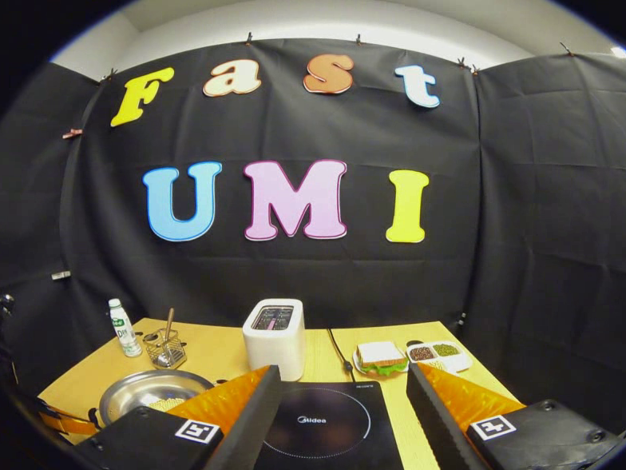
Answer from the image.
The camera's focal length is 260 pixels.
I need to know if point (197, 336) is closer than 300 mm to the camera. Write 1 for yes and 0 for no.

0

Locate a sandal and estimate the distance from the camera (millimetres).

No sandal in this image

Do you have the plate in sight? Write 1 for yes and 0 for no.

1

